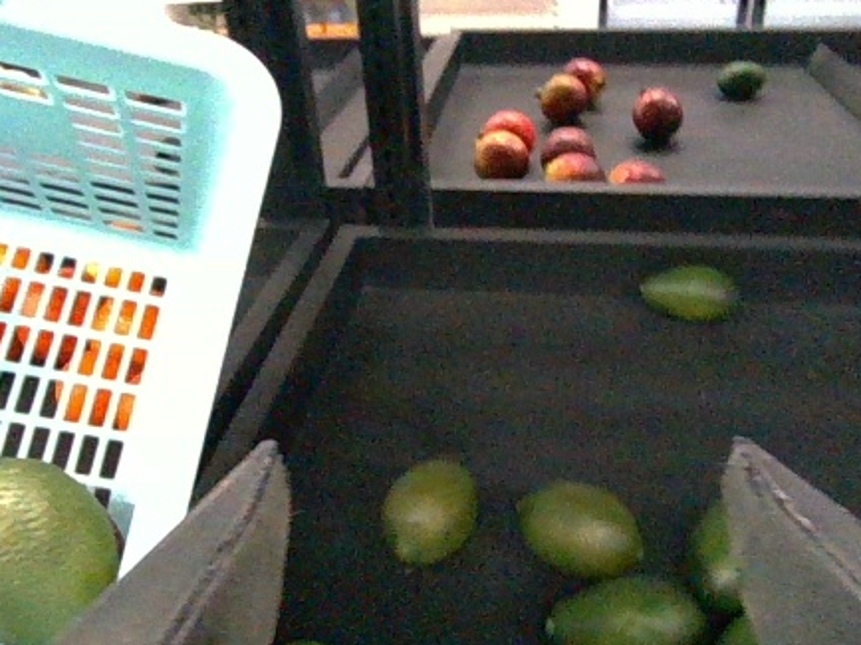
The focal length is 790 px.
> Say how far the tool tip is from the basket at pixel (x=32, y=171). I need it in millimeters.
376 millimeters.
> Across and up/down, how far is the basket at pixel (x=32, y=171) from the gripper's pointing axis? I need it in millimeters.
Left 211 millimeters, down 81 millimeters.
